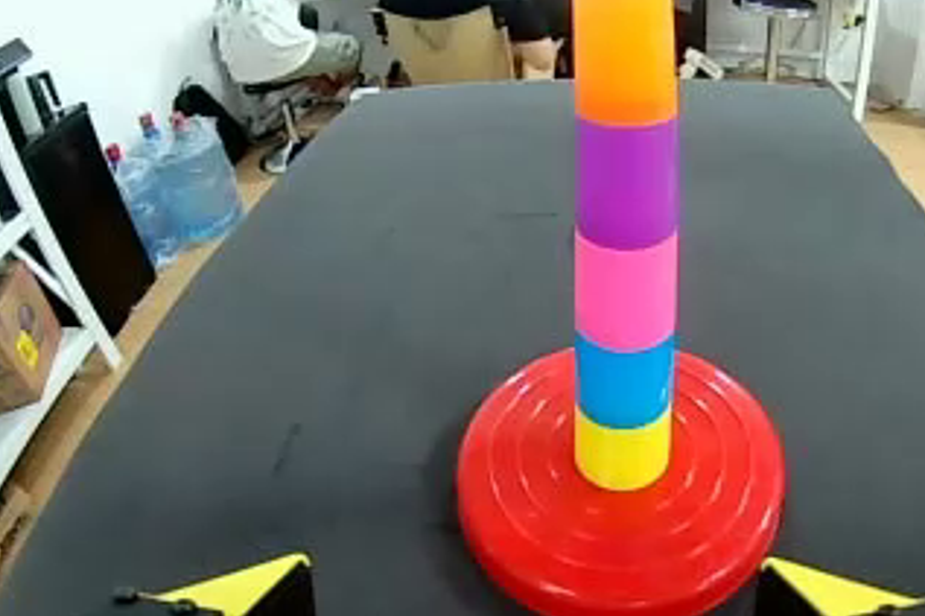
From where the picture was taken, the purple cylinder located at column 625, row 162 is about 19.0 cm away.
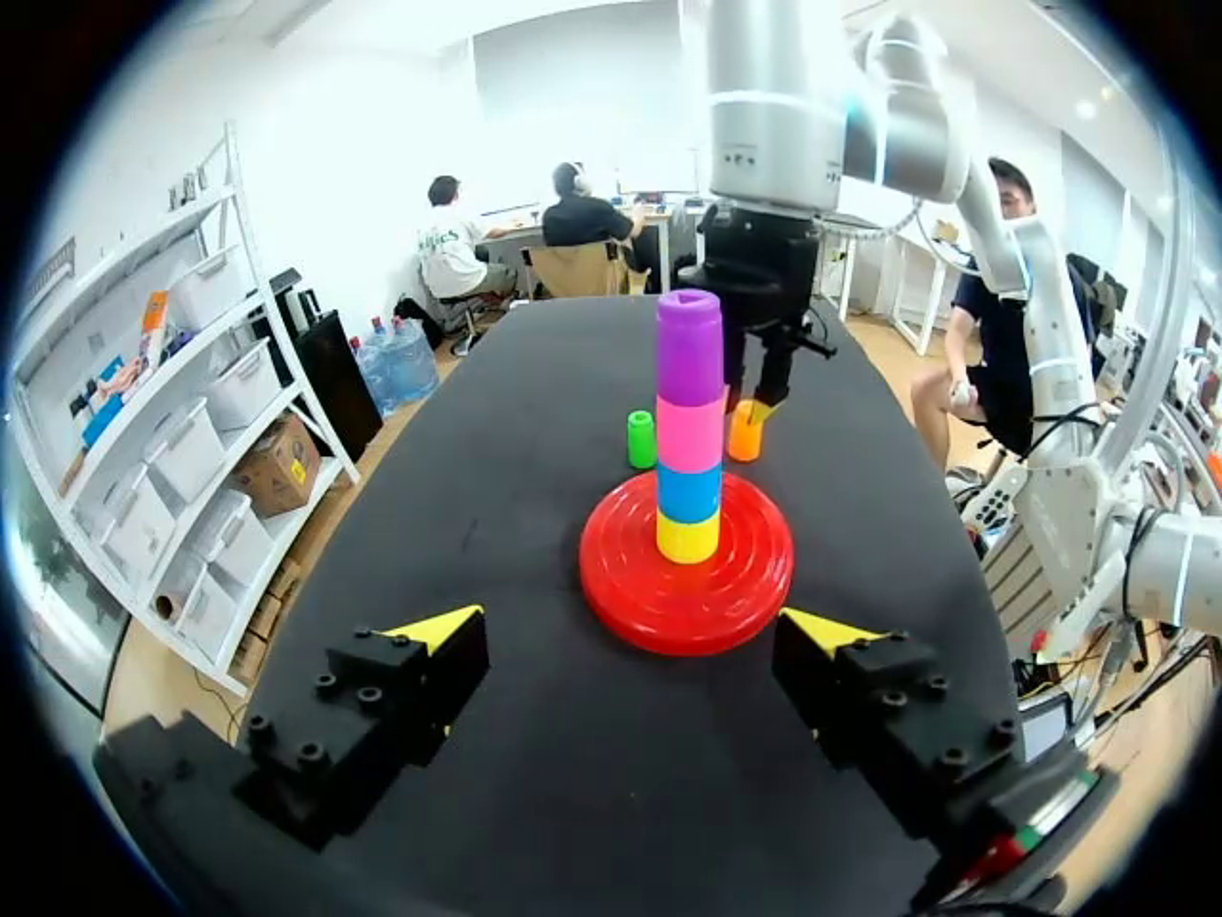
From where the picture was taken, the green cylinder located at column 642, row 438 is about 38.2 cm away.
